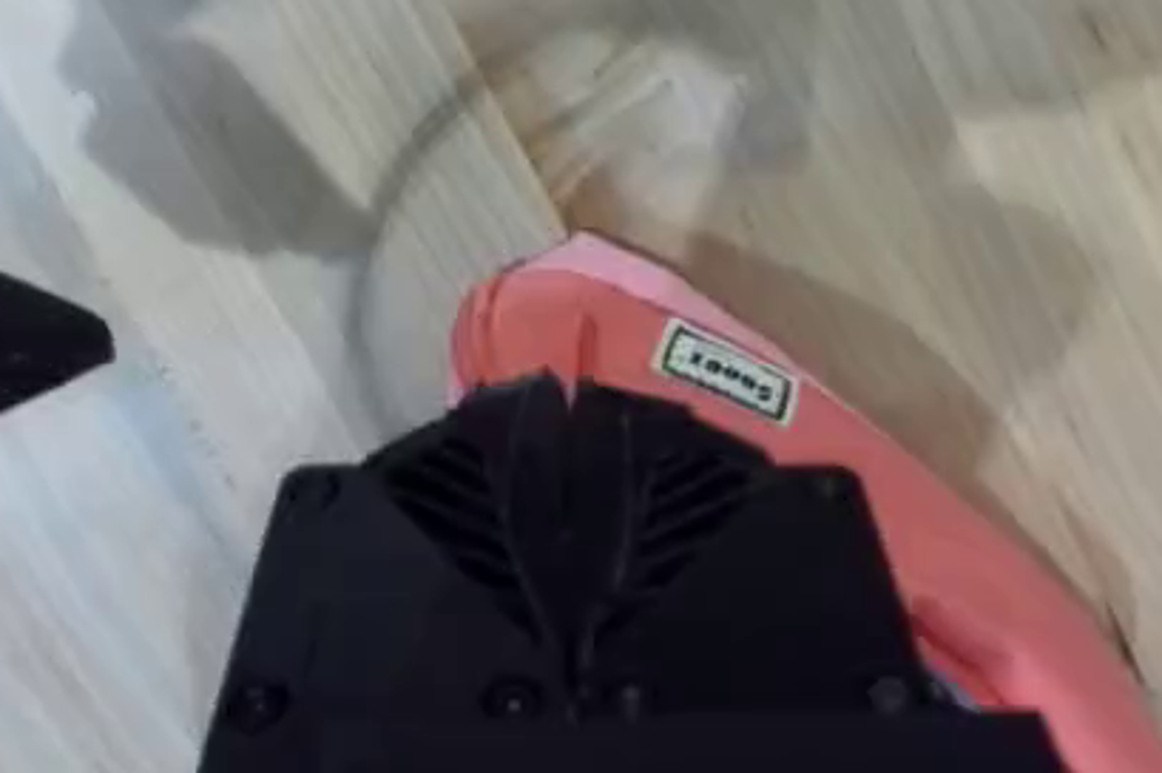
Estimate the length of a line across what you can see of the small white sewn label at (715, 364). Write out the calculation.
Actual span ≈ 3.6 cm
Edges: (660, 341), (793, 398)
Span in pixels = √((793 - 660)² + (398 - 341)²) = 145 px
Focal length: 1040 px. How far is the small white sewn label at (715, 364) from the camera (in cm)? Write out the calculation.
Depth = focal length · actual span / span in pixels = 1040 · 3.6 / 145 = 25.8 cm
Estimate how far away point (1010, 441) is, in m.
0.29
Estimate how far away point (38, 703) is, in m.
0.38
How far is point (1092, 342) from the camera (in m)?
0.28
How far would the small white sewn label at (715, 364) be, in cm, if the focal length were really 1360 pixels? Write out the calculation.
Depth = focal length · actual span / span in pixels = 1360 · 3.6 / 145 = 33.8 cm
